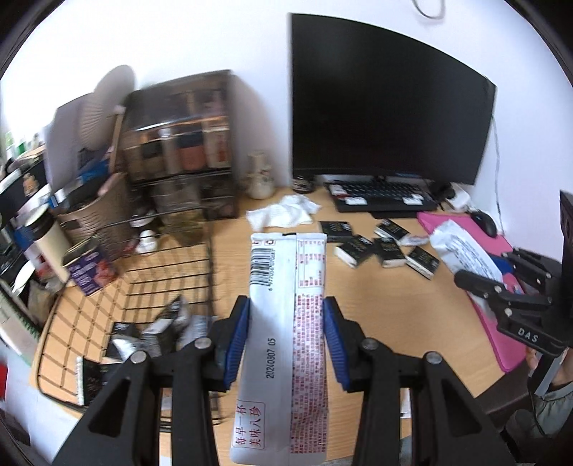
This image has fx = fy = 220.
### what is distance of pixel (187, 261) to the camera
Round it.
37 cm.

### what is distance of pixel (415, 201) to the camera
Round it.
49 cm.

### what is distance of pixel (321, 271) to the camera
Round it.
13 cm.

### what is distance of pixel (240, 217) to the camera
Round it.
47 cm.

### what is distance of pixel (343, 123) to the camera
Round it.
35 cm.

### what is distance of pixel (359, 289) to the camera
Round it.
32 cm.

